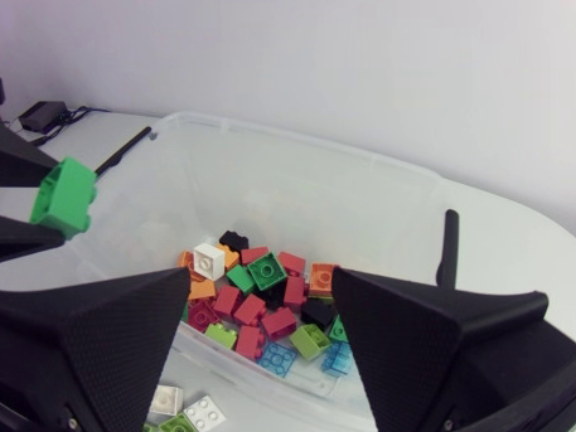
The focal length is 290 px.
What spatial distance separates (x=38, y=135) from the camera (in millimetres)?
628

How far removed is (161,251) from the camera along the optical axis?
306 mm

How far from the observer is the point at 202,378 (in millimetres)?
262

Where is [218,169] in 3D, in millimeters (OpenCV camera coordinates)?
(-72, -49, 292)

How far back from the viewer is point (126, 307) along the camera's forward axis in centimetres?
5.8

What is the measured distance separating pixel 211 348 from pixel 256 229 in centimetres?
21.1

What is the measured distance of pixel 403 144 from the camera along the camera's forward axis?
46.9 centimetres

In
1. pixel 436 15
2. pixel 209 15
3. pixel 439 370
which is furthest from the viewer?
pixel 209 15

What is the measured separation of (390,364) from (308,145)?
0.194 meters

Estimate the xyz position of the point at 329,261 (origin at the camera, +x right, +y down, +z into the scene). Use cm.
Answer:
(4.6, 5.0, 31.3)

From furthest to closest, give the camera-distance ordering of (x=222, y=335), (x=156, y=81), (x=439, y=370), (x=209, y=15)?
1. (x=156, y=81)
2. (x=209, y=15)
3. (x=222, y=335)
4. (x=439, y=370)

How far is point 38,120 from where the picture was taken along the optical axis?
596 mm

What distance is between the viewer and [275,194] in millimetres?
283

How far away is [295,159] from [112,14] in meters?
0.581

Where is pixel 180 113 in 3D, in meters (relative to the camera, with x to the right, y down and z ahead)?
(-0.110, -0.105, 0.268)

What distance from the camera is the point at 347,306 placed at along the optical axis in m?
0.100

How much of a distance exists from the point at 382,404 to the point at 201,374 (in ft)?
0.837

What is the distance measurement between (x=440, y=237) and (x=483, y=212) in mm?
340

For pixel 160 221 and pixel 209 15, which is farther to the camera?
pixel 209 15

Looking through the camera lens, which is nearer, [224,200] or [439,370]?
[439,370]

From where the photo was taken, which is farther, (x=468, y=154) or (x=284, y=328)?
(x=468, y=154)

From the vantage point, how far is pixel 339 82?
1.414 feet

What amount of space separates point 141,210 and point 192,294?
4.11 inches
